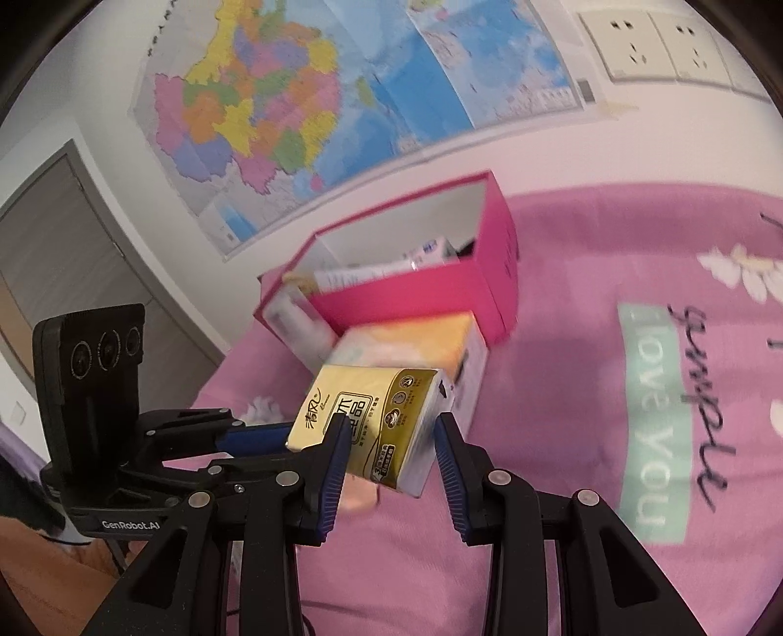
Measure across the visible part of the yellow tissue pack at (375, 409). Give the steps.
Real size: about 4.8 cm
Edges: (352, 474), (391, 367)
Apparent size = sqrt((391 - 352)^2 + (474 - 367)^2) = 114 px
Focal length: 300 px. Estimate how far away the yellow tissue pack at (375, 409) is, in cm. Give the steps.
Distance = focal length * real size / apparent size = 300 * 4.8 / 114 = 12.6 cm
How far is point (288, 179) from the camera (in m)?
0.450
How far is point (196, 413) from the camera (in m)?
0.156
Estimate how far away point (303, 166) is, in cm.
41.7
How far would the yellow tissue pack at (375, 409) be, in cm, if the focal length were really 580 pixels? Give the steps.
Distance = focal length * real size / apparent size = 580 * 4.8 / 114 = 24.4 cm
